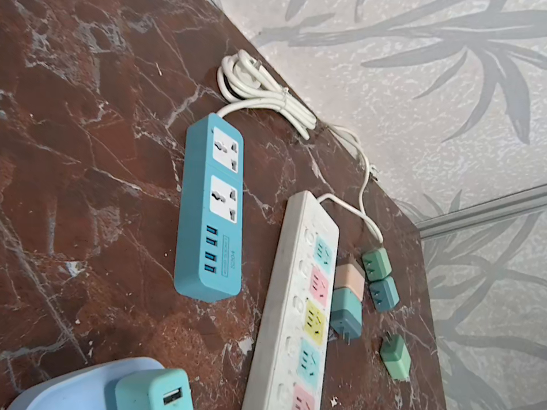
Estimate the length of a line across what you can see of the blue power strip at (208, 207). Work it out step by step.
Actual size ≈ 5.7 cm
Endpoints: (180, 207), (242, 208)
Apparent size = √((242 - 180)² + (208 - 207)²) = 62 px
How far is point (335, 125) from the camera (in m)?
0.679
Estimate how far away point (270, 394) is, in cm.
32.8
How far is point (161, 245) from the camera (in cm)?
32.1
